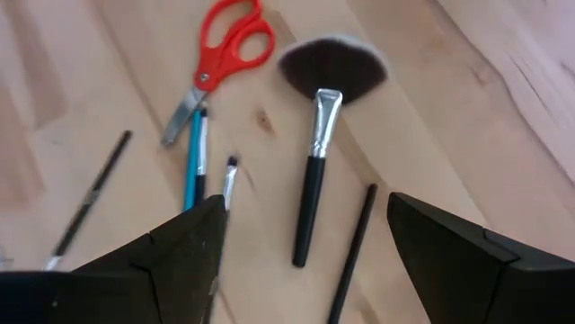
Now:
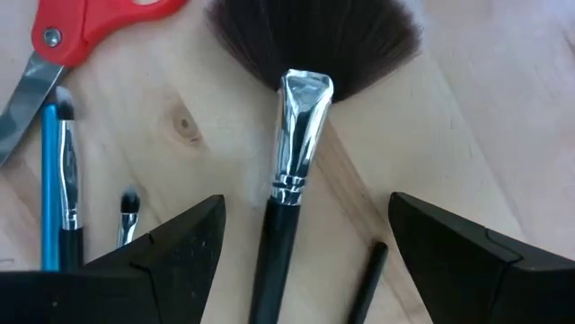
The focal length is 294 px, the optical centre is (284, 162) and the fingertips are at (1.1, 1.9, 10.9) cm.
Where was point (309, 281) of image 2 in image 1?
[330, 207]
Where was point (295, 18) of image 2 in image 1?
[322, 64]
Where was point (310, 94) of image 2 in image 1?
[330, 101]
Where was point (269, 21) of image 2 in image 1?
[309, 66]
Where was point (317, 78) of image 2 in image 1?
[334, 92]
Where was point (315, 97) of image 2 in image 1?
[333, 102]
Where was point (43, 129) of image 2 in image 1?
[193, 122]
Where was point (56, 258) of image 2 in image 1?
[193, 191]
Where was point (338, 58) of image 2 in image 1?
[345, 81]
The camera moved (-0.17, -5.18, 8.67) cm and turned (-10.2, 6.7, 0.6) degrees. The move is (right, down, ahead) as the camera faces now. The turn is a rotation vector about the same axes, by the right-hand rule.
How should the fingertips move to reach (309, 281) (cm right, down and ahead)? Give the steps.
Same point in image 1: (330, 207)
Lens distortion: small
Corrected for the turn = (330, 207) rotated by (10.2, -6.7, -0.6) degrees = (295, 154)
Shift in y = 154 - 281 = -127 px
Pixels from centre = 154 - 162 = -8 px
Depth = (focal length * move down - pixels from centre * move ahead) / shift = (294 * (-5.18) - (-8) * 8.67) / (-127) = (-1522.92 - (-69.36)) / (-127) = -1453.56 / (-127) = 11.4 cm
Right of the camera = (x - centre x) * depth / focal length = (309 - 284) * 11.4 / 294 = 1.0 cm
Down from the camera = (y - centre y) * depth / focal length = (281 - 162) * 11.4 / 294 = 4.6 cm
From the fingertips = (right, down, depth) - fingertips = (1.0, 4.6, 11.4) - (1.1, 1.9, 10.9) = (-0.1, 2.7, 0.5) cm
Between the fingers? no
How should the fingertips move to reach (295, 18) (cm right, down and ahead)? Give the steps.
Same point in image 1: (322, 64)
Lens distortion: small, but there's too little parallax to triangulate reliably
Estimated depth ≈ 9.7 cm
Right of the camera = (x - centre x) * depth / focal length = (295 - 284) * 9.7 / 294 = 0.4 cm
Down from the camera = (y - centre y) * depth / focal length = (18 - 162) * 9.7 / 294 = -4.8 cm
From the fingertips = (right, down, depth) - fingertips = (0.4, -4.8, 9.7) - (1.1, 1.9, 10.9) = (-0.7, -6.7, -1.2) cm
Between the fingers? no
